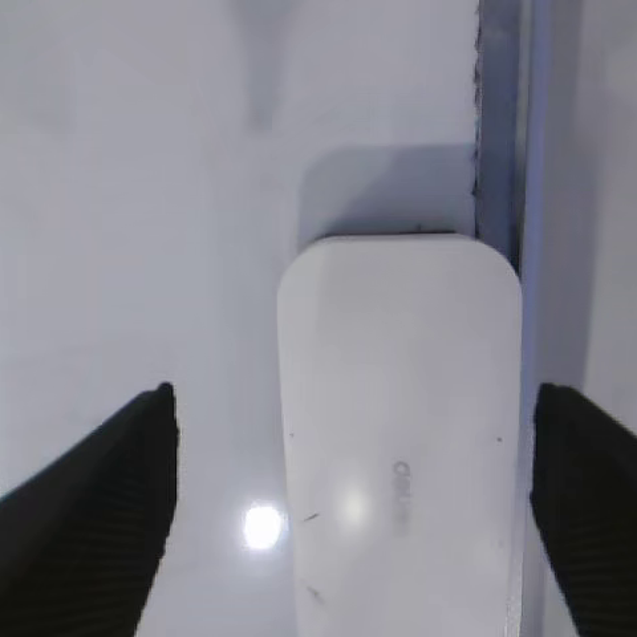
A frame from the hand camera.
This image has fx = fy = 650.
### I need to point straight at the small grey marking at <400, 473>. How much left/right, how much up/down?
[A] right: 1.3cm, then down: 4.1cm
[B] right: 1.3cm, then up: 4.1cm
A

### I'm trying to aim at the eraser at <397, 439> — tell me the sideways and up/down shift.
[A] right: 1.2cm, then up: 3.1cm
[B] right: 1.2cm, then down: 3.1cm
B

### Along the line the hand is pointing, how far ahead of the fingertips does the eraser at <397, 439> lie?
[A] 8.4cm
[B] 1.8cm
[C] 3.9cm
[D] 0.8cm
C

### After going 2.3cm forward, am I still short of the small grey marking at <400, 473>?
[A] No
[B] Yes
B

